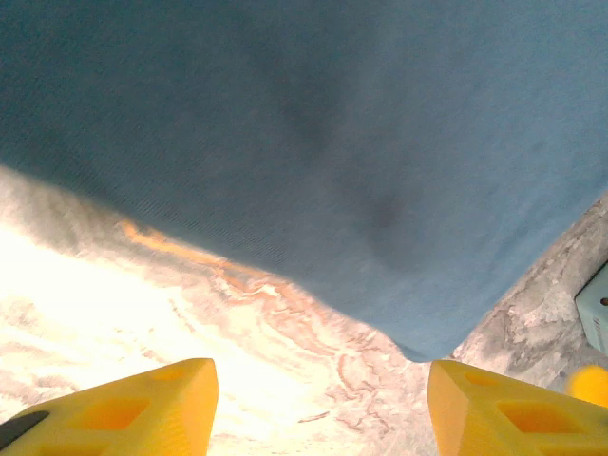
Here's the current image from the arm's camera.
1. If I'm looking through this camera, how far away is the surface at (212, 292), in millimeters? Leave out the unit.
138
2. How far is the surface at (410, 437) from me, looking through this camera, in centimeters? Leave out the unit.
35.9
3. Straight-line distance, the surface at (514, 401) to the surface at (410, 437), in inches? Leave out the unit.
13.4
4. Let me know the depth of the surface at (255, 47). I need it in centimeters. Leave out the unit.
10.0
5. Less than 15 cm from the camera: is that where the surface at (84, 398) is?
Yep
